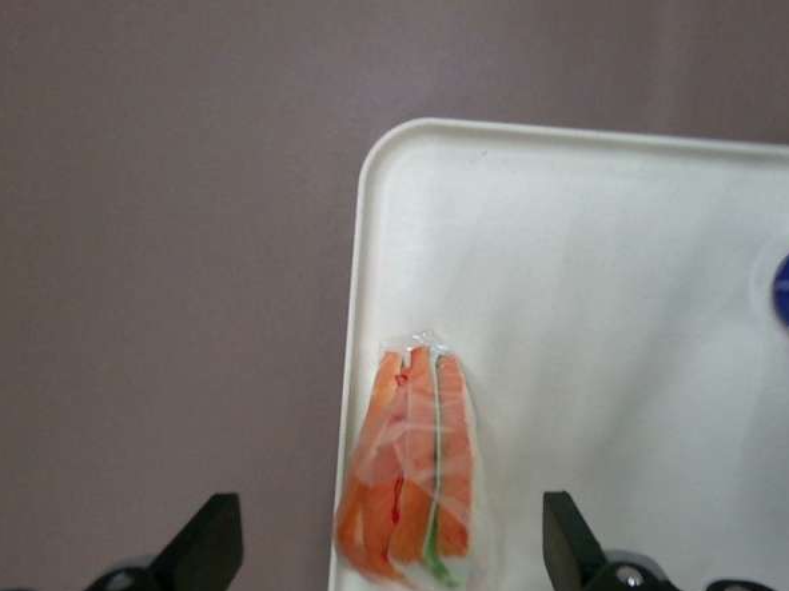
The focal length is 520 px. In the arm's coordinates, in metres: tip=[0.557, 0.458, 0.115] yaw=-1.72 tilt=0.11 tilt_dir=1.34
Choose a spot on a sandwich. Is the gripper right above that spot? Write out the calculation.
Sandwich: at (413, 475)
Where the gripper would land: (423, 426)
Offset right in the image ≈ -0.002 m
Offset up in the image ≈ -0.014 m
Image right, in the arm's axes = (cos(yaw), sin(yaw)) = (cos(-1.72), sin(-1.72)) = (-0.149, -0.989)
Image up, in the arm's axes = (-sin(yaw), cos(yaw)) = (0.989, -0.149)
Move = offset right * image right + offset up * image up = -0.002 * (-0.149, -0.989) + (-0.014) * (0.989, -0.149) = (-0.014, 0.004) m
New position = tip + move = (0.557, 0.458) + (-0.014, 0.004) = (0.543, 0.462) m
Distance to move = sqrt((-0.014)^2 + 0.004^2) = 0.015 m
Lined up (within 0.02 m)? 0.015 < 0.02, so yes
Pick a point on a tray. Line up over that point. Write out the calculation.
Tray: at (622, 335)
Where the gripper would land: (423, 426)
Offset right in the image ≈ 0.094 m
Offset up in the image ≈ 0.031 m
Image right, in the arm's axes = (cos(yaw), sin(yaw)) = (cos(-1.72), sin(-1.72)) = (-0.149, -0.989)
Image up, in the arm's axes = (-sin(yaw), cos(yaw)) = (0.989, -0.149)
Move = offset right * image right + offset up * image up = 0.094 * (-0.149, -0.989) + 0.031 * (0.989, -0.149) = (0.017, -0.098) m
New position = tip + move = (0.557, 0.458) + (0.017, -0.098) = (0.574, 0.360) m
Distance to move = sqrt(0.017^2 + (-0.098)^2) = 0.099 m
Lined up already (within 0.02 m)? 0.099 >= 0.02, so no
